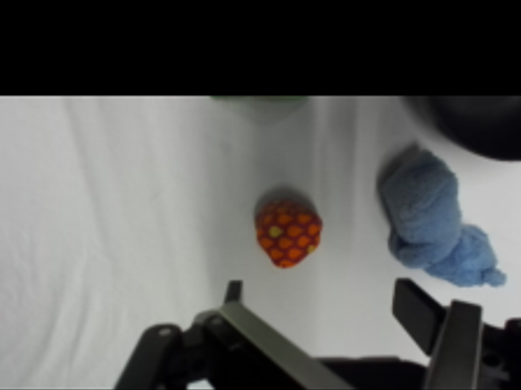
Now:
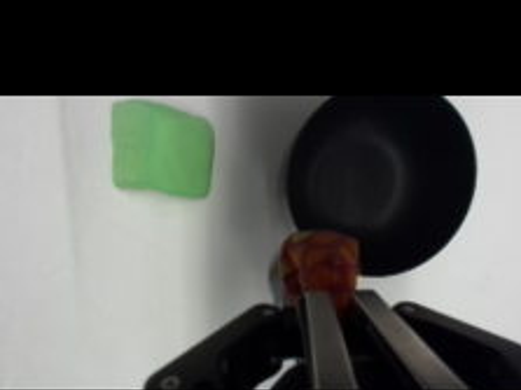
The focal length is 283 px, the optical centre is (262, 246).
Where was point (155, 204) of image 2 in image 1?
[251, 112]
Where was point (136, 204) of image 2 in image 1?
[232, 114]
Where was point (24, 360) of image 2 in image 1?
[137, 288]
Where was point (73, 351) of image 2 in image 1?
[181, 277]
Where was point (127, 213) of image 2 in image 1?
[223, 126]
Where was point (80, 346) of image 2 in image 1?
[187, 272]
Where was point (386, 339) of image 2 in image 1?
on the gripper
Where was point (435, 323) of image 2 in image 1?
on the gripper
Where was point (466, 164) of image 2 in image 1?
out of view
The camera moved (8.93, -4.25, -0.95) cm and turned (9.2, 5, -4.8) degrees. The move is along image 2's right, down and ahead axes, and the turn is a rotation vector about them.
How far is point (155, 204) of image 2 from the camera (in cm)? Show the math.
In image 1: (251, 112)
Lens distortion: small
With the camera's turn undone = (251, 112) rotated by (-9.2, -5, 4.8) degrees = (236, 162)
Disparity in x = 236 - 155 = 81 px
Pixels from centre = 236 - 262 = -26 px
Depth = (focal length * move right - pixels from centre * move ahead) / disparity = (283 * 8.93 - (-26) * (-0.95)) / 81 = (2527.19 - 24.7) / 81 = 2502.49 / 81 = 30.9 cm
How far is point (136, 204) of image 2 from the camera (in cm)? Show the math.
In image 1: (232, 114)
Lens distortion: small
With the camera's turn undone = (232, 114) rotated by (-9.2, -5, 4.8) degrees = (218, 162)
Disparity in x = 218 - 136 = 82 px
Pixels from centre = 218 - 262 = -44 px
Depth = (focal length * move right - pixels from centre * move ahead) / disparity = (283 * 8.93 - (-44) * (-0.95)) / 82 = (2527.19 - 41.8) / 82 = 2485.39 / 82 = 30.3 cm
